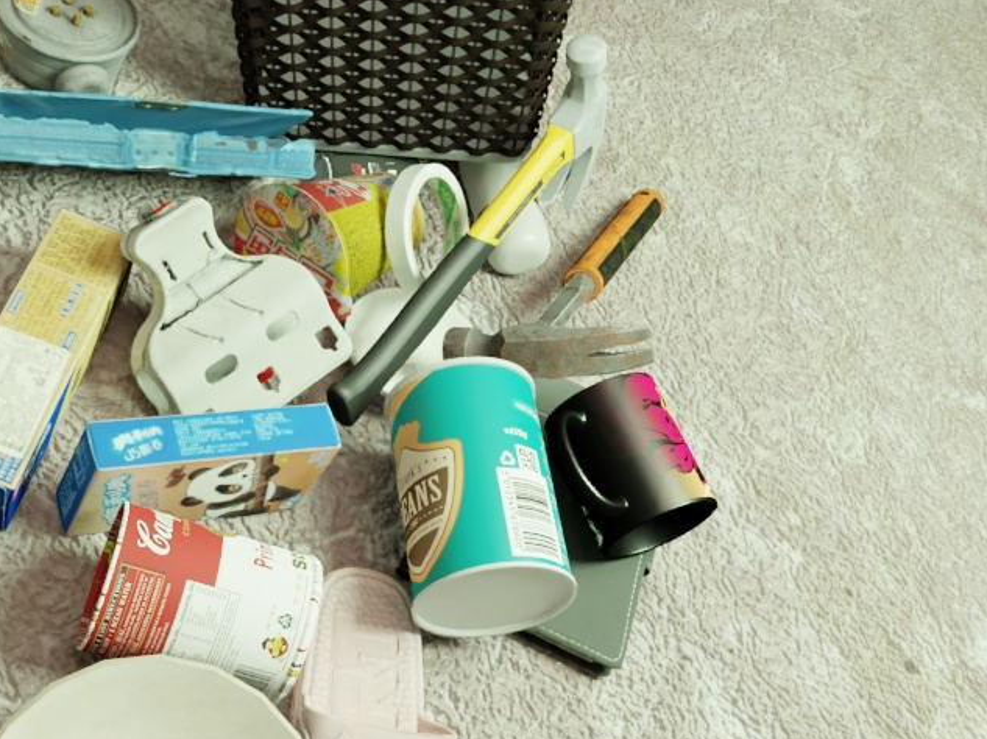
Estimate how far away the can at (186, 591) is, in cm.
80.9
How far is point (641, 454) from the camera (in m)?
0.902
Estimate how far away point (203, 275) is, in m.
0.966
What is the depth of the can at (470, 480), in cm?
89.0
